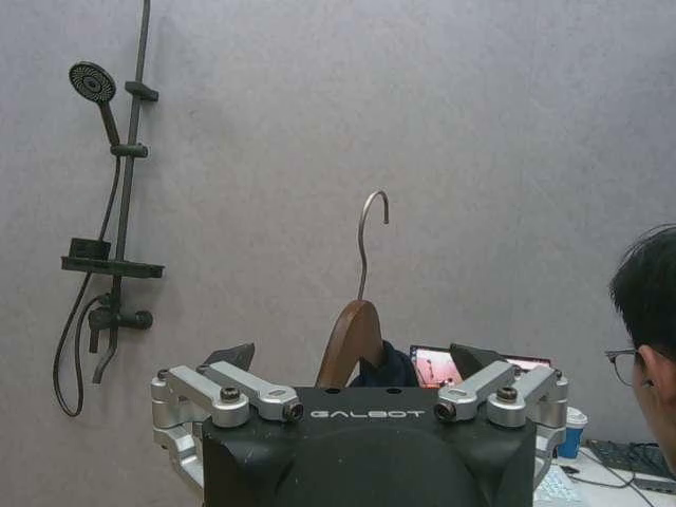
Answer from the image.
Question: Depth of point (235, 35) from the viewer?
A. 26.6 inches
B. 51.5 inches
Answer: B

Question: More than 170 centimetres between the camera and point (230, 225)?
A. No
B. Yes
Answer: A

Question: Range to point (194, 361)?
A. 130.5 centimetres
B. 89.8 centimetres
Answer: A

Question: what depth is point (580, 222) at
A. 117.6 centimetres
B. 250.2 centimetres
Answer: A

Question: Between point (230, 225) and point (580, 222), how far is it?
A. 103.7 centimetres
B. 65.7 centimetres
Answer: A

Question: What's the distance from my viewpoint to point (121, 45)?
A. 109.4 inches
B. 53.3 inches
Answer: B

